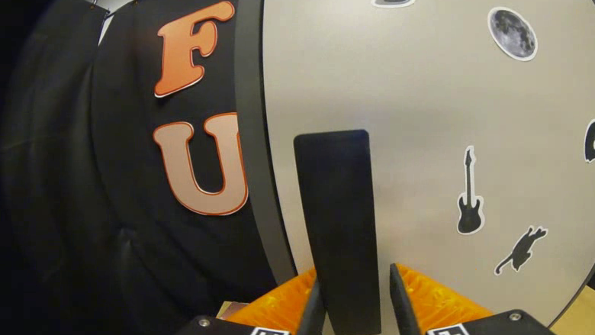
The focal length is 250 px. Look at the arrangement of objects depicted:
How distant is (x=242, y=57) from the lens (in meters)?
0.130

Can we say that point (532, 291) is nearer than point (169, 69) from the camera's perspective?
Yes

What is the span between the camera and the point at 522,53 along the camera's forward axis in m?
0.097

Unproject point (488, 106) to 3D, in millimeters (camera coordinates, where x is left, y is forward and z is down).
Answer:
(-110, 112, -43)

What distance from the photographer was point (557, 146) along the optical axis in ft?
0.343

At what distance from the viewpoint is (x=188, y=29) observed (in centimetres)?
58.1

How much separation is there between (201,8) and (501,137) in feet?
2.749

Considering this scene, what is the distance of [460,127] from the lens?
118 mm

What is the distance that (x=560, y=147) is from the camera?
0.341 feet

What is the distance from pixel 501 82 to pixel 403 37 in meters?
0.070

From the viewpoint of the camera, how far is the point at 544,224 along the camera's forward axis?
11.9cm

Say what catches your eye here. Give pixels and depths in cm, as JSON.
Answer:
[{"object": "tall black handle", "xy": [332, 200], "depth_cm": 10.3}]

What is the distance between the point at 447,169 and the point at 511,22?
13.1 cm

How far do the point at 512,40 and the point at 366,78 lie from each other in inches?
4.30

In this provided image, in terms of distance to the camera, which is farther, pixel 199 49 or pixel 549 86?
pixel 199 49

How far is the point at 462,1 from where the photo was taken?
0.098 metres

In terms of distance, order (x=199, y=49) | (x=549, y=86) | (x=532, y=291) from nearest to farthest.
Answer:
1. (x=549, y=86)
2. (x=532, y=291)
3. (x=199, y=49)

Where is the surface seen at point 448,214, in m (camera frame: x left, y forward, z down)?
(-0.091, 0.131, 0.034)
